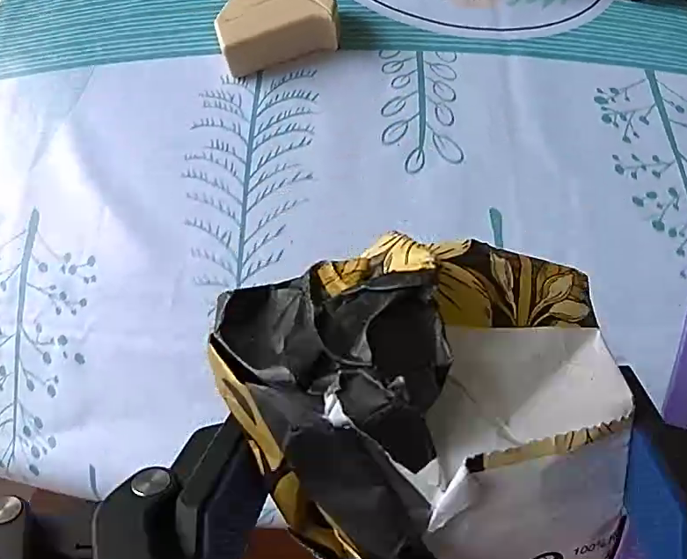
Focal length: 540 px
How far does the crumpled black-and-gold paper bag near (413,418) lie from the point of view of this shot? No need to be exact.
3 inches

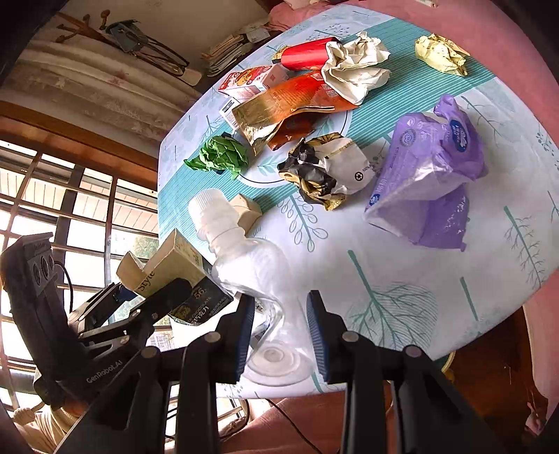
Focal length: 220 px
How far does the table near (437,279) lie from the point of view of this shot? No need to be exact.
6 inches

